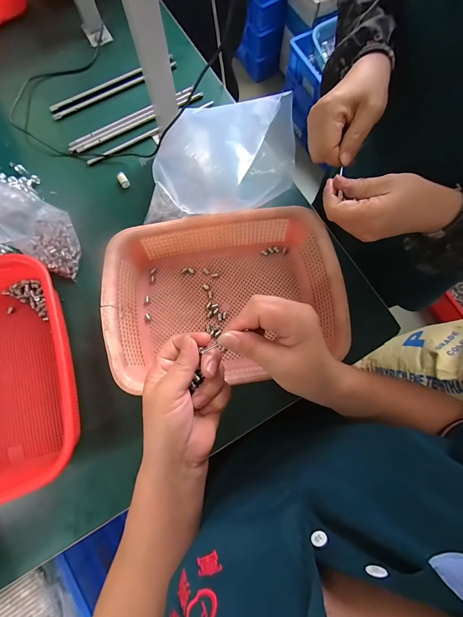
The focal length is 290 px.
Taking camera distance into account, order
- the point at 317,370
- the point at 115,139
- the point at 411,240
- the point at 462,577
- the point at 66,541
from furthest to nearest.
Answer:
the point at 115,139, the point at 66,541, the point at 411,240, the point at 317,370, the point at 462,577

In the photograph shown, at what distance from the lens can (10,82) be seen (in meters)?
0.549

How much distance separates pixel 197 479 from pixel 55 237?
0.402m

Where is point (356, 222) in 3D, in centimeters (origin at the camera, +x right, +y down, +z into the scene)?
(11.8, -8.1, 27.8)

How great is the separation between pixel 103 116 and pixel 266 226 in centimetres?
36.7

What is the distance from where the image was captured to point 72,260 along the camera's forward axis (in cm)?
44.9

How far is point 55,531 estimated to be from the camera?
378 mm

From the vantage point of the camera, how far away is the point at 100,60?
1.816 ft

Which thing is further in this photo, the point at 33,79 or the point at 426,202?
the point at 33,79

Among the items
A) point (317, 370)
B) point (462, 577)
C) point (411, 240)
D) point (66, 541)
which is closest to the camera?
point (462, 577)

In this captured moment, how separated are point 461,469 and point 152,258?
1.360ft

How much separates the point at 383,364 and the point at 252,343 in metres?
0.965

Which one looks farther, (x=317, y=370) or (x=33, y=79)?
(x=33, y=79)

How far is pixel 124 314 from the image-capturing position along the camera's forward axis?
0.393m

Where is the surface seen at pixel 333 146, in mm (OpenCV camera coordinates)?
(103, -162, 295)

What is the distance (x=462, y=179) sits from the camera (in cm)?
32.9

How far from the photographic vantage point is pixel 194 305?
0.440 metres

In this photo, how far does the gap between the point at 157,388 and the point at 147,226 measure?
0.225m

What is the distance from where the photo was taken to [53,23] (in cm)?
58.0

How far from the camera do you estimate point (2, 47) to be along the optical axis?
1.873 feet

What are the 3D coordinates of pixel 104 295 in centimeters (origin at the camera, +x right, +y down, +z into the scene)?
(-15.8, -1.6, 36.6)

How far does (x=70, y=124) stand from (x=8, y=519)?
2.016 feet

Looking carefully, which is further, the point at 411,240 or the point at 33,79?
the point at 33,79
